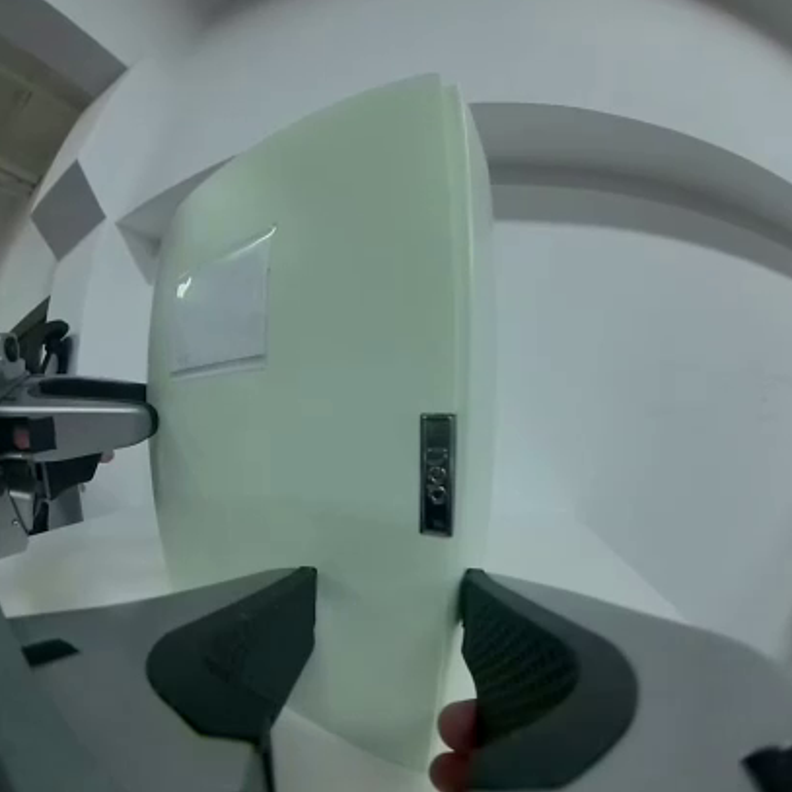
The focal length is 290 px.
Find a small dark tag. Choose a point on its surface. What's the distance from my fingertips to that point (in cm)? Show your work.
Where the fingertips would meet: at (380, 566), depth ≈ 10.7 cm
Small dark tag: at (438, 473), depth ≈ 8.2 cm
Forward = object depth − fingertip depth = 8.2 − 10.7 = -2.5 cm
Right of the fingertips ≈ 1.8 cm
Down from the fingertips ≈ -4.0 cm
Straight-line distance = √(forward² + right² + down²) = √((-2.5)² + 1.8² + (-4.0)²) = 5.0 cm
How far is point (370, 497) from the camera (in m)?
0.09
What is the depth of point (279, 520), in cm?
10.4
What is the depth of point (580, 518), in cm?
48.4
